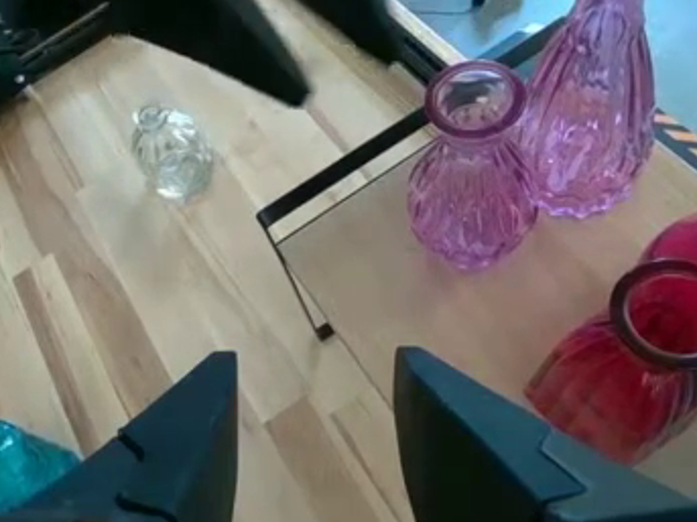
Which object, the spot at column 17, row 96 or the spot at column 693, row 98, has more distance to the camera?

spot at column 693, row 98

depth from camera for the spot at column 620, row 185
I need it in cm.

34.2

Find the distance between the spot at column 620, row 185 and the spot at column 653, row 437. I need it in cm.

13.5

How far is the spot at column 653, row 437 from where the picture was taken? I need it in cm.

25.5

Can you measure the spot at column 17, row 96 to the spot at column 127, row 372? I need it in cm.

37.0

